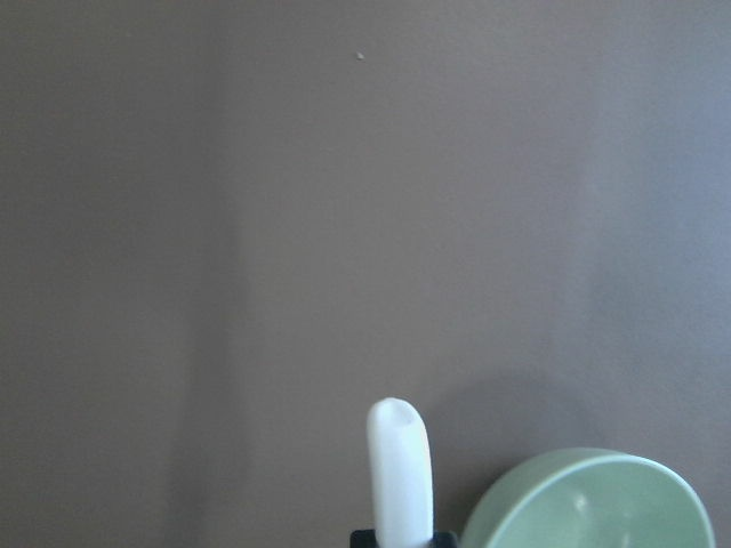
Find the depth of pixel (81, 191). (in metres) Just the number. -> 0.239
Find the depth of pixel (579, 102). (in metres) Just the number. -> 0.297
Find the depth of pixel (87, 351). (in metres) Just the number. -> 0.243
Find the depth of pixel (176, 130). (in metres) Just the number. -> 0.248
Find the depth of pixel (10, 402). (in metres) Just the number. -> 0.236
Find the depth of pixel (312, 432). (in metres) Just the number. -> 0.270
